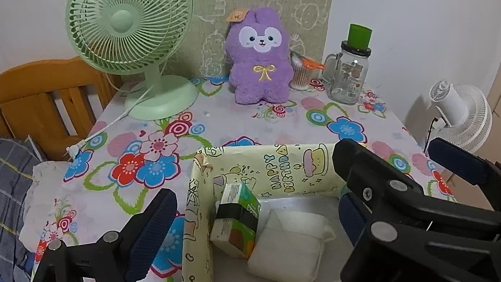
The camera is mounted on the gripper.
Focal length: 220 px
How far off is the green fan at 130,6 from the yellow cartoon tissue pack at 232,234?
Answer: 32 centimeters
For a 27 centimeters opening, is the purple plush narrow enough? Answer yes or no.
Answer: Yes
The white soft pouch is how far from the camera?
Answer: 20 centimeters
